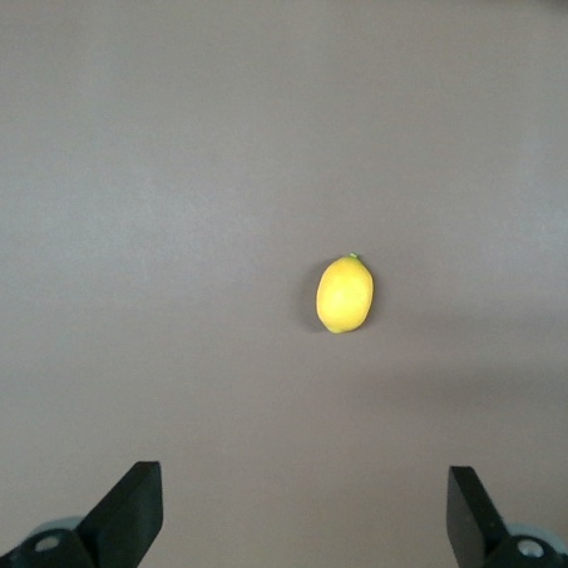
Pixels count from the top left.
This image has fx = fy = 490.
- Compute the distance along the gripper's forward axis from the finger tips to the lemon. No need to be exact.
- The remaining forward travel before the fingers are even with the lemon is 15 in.
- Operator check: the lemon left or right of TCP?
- Relative to my fingers, the lemon is on my right.
